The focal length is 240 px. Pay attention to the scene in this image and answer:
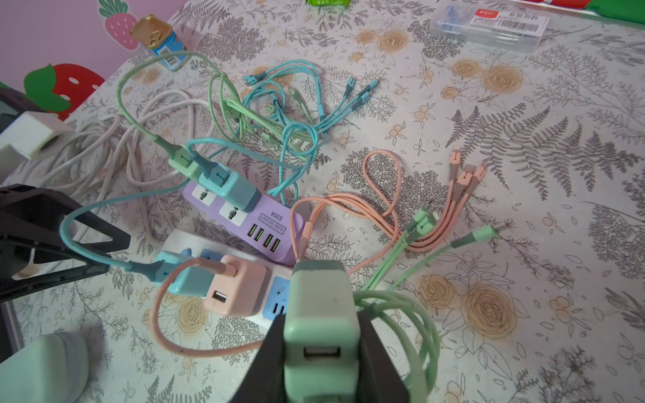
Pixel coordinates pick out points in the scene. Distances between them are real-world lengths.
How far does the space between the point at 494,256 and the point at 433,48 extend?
25.7 cm

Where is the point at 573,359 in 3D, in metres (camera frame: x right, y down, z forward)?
(0.186, 0.110, 0.179)

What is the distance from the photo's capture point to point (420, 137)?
0.270 metres

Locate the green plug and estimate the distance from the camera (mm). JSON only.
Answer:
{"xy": [317, 284], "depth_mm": 94}

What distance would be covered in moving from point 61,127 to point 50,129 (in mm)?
12

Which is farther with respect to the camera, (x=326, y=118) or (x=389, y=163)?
(x=326, y=118)

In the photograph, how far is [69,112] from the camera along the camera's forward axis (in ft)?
1.692

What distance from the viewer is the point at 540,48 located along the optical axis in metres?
0.272

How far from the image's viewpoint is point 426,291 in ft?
0.709

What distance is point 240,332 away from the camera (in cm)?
24.3

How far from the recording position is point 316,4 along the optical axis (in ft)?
1.285

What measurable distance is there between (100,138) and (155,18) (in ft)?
0.753

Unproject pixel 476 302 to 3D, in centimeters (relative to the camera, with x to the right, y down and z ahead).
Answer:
(13.2, 8.1, 20.5)

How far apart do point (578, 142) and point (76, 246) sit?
1.494ft

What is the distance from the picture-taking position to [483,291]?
0.676 ft

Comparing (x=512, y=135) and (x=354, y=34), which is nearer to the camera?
(x=512, y=135)

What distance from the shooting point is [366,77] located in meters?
0.320

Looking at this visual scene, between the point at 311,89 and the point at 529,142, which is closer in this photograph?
the point at 529,142
